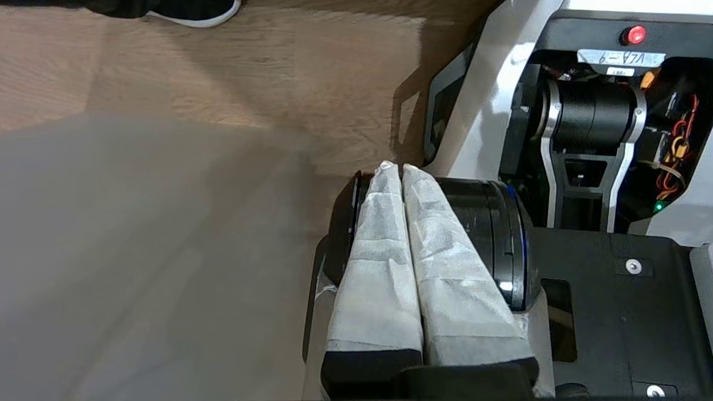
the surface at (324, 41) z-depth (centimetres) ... 85.2
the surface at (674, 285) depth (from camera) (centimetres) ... 27.7
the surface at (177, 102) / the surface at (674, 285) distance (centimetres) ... 97.6
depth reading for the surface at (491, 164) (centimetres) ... 67.3
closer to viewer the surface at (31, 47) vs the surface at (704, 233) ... surface at (704, 233)
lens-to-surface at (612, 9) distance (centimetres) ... 56.5
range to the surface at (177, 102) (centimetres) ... 93.3
